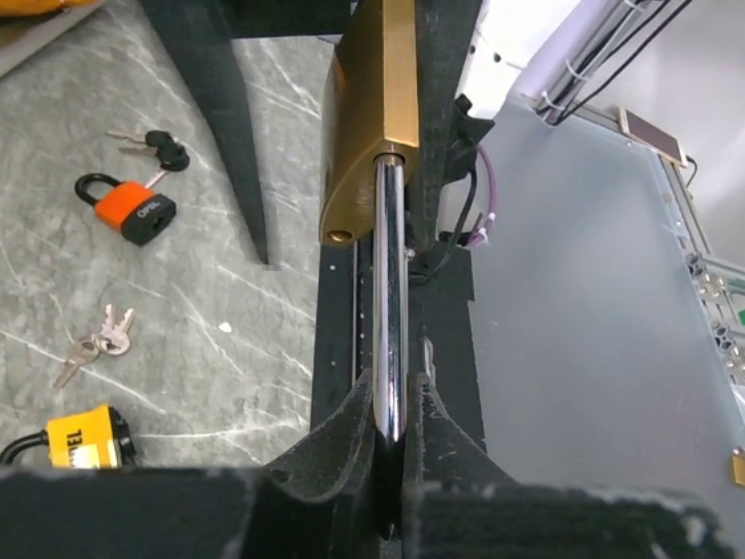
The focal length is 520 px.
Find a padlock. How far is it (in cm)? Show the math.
Pixel: (130, 209)
Opposite edges: (76, 183), (163, 227)
Span in the image = √((163 - 76)² + (227 - 183)²) = 97 px
Real span ≈ 7.6 cm
Distance from the camera = focal length × real span / span in the image = 520 × 7.6 / 97 = 40.7 cm
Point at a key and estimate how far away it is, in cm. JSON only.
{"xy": [84, 352], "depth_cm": 36.0}
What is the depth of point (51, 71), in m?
0.46
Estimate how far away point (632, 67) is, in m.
0.86
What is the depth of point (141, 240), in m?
0.41
